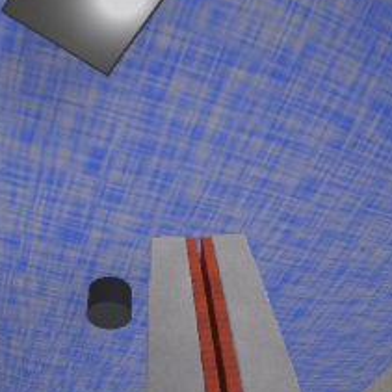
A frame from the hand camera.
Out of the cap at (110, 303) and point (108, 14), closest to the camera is point (108, 14).
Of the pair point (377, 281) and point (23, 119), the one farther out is point (377, 281).
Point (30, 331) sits 189 mm from the camera.
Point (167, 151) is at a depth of 141 mm.
